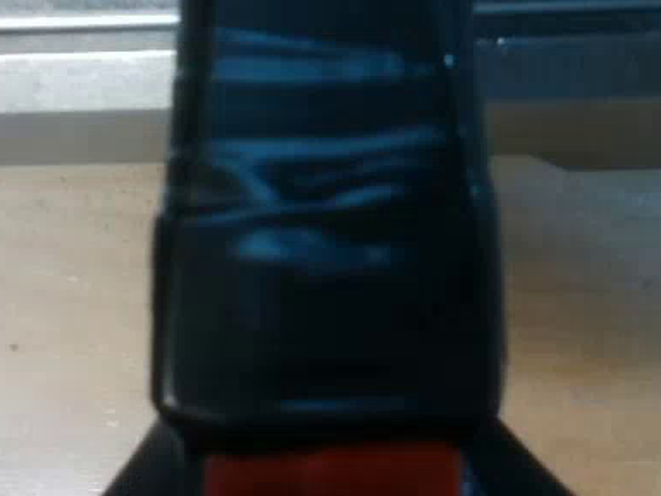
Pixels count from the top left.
Seen from the camera, which is farther off, pixel (634, 42) or pixel (284, 414)?
pixel (634, 42)
How far does pixel (262, 450) sit from pixel (290, 90)?
3.1 cm
What's the camera depth reading for pixel (290, 90)?
9.0 cm
distance camera pixel (276, 40)
9.1 cm
please estimate depth for pixel (262, 450)
8.6 cm
